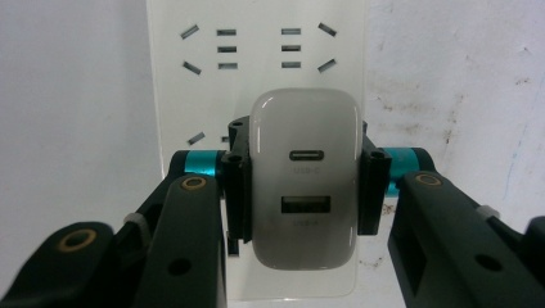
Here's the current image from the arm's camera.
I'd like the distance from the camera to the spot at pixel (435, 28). 13.7 cm
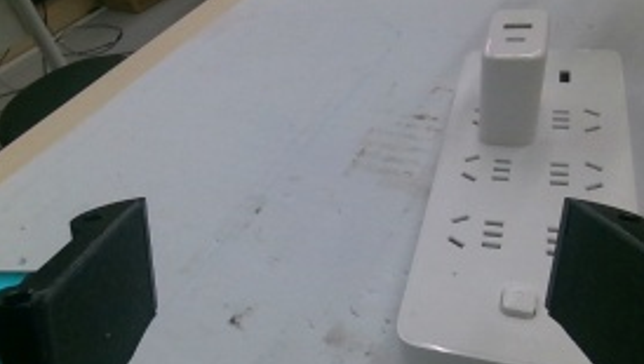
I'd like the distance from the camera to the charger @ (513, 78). 23.7 cm
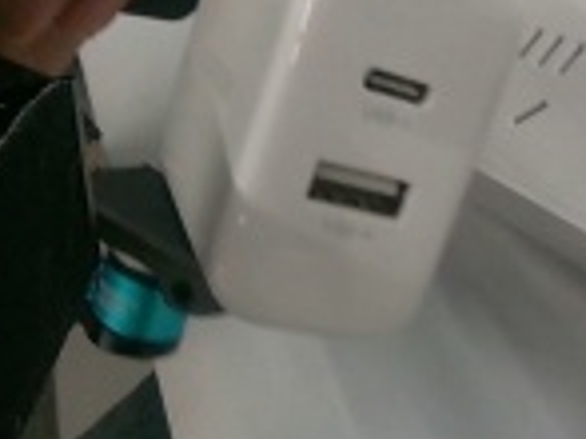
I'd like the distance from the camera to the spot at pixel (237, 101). 10.4 cm
